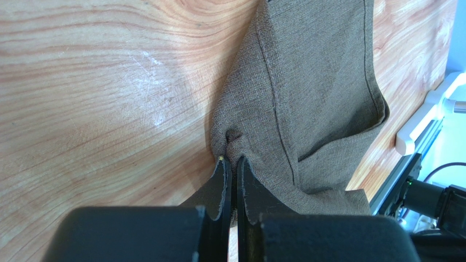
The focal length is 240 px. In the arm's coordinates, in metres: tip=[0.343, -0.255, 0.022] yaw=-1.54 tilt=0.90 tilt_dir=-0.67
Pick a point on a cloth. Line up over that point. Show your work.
Cloth: at (301, 109)
Going straight down, the gripper lands at: (222, 157)
Offset right in the picture ≈ 0.080 m
Offset up in the picture ≈ 0.027 m
Picture right, in the arm's axes = (cos(yaw), sin(yaw)) = (cos(-1.54), sin(-1.54)) = (0.031, -1.000)
Picture up, in the arm's axes = (-sin(yaw), cos(yaw)) = (1.000, 0.031)
Move = offset right * picture right + offset up * picture up = 0.080 * (0.031, -1.000) + 0.027 * (1.000, 0.031) = (0.029, -0.079) m
Goal = tip + move = (0.343, -0.255) + (0.029, -0.079) = (0.372, -0.334) m
Distance to move = sqrt(0.029^2 + (-0.079)^2) = 0.084 m
Lined up already (within 0.02 m)? 0.084 >= 0.02, so no
